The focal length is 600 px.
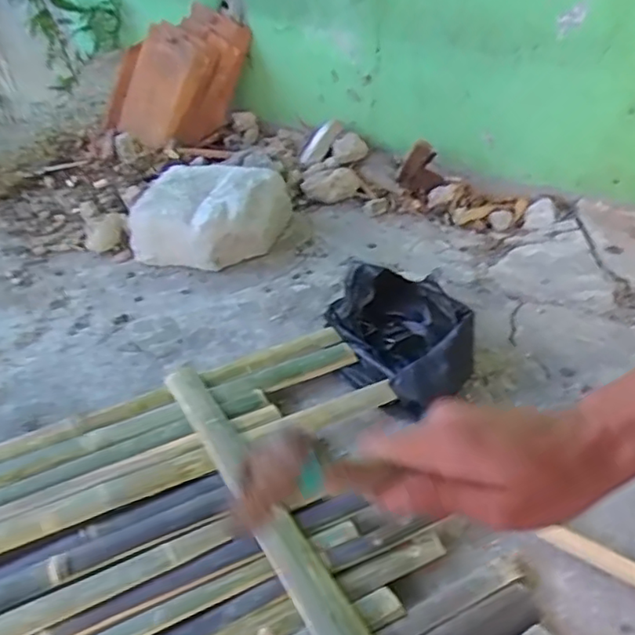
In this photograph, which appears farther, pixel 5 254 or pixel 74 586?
pixel 5 254

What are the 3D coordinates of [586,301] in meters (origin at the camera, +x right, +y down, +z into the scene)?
(0.361, -0.022, 0.806)

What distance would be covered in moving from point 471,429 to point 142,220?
79.8 centimetres

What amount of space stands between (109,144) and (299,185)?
58.0cm

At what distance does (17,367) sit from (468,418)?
2.418 ft

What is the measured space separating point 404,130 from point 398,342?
0.560 m

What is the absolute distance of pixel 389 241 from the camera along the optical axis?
1.031m

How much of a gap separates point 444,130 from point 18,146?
1036 millimetres

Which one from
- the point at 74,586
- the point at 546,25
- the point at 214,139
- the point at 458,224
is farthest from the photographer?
the point at 214,139

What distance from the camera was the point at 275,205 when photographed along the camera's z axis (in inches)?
40.38

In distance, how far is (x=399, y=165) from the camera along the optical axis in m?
1.183

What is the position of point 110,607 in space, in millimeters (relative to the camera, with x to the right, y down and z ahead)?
(-166, 234, 483)

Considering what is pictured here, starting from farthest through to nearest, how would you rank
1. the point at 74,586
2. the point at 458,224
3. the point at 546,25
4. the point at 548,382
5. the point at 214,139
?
the point at 214,139 > the point at 458,224 > the point at 546,25 > the point at 548,382 > the point at 74,586

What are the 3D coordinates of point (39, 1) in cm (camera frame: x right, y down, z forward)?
(-91.9, -104.3, 198.7)

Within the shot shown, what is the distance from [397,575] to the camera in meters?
0.502

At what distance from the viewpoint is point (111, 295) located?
0.995 meters

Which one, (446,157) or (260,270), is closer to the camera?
(260,270)

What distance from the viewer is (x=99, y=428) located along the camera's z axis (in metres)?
0.666

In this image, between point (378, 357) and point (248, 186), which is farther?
point (248, 186)

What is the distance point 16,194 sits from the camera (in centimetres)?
138.4

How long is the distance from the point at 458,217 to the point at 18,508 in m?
0.811

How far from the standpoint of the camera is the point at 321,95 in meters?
1.290

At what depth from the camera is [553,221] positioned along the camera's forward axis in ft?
3.285
